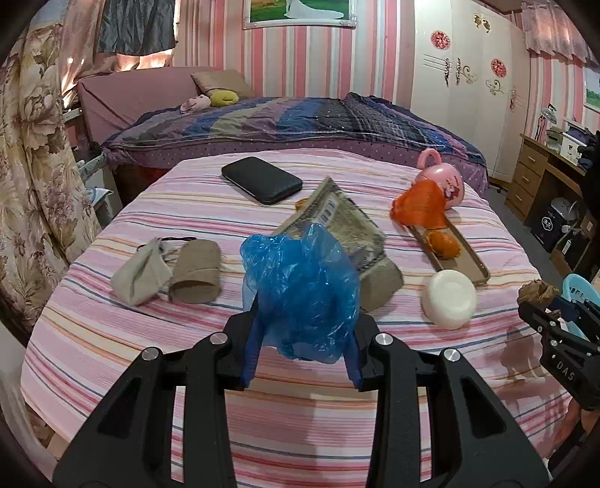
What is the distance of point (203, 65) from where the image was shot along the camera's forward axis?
80.84 inches

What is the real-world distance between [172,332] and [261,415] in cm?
10.2

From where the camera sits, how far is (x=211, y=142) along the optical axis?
0.879m

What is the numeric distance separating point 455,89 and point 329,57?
1432 millimetres

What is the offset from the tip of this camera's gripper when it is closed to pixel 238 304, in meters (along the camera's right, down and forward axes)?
(-0.055, 0.024, 0.066)

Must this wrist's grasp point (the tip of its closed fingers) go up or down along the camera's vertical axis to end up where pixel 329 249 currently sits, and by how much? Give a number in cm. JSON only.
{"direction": "up", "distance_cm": 3.0}

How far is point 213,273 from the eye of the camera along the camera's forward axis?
19.1 centimetres

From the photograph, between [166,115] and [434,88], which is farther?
[434,88]

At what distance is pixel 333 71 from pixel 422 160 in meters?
2.573

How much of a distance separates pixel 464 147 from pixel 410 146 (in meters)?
0.295

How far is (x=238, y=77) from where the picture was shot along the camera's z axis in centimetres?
220.5

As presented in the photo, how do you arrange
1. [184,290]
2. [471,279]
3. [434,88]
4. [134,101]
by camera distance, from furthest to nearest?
[434,88] > [134,101] > [471,279] > [184,290]

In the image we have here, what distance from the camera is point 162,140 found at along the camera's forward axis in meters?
0.916

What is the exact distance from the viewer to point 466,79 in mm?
1406

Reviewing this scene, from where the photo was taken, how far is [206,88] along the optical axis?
186.3 centimetres

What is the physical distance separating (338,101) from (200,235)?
1908 mm

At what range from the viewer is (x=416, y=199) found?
27.1 centimetres

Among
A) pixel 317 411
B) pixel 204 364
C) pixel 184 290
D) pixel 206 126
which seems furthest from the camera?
pixel 206 126

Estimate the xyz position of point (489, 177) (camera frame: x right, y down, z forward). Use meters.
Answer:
(2.183, -0.702, 1.925)

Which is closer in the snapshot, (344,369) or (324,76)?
(344,369)

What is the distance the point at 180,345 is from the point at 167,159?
1.067 metres

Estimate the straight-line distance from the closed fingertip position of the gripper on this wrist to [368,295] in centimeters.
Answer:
7.7

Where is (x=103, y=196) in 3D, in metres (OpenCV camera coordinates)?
(-0.568, -0.123, 0.484)

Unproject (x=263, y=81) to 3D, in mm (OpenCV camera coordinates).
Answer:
(-443, -1899, 2315)

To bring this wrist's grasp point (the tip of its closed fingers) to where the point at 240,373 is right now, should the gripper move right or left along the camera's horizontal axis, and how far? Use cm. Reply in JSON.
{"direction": "left", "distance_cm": 1.8}

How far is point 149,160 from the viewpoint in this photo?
0.958 metres

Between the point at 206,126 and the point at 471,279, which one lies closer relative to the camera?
the point at 471,279
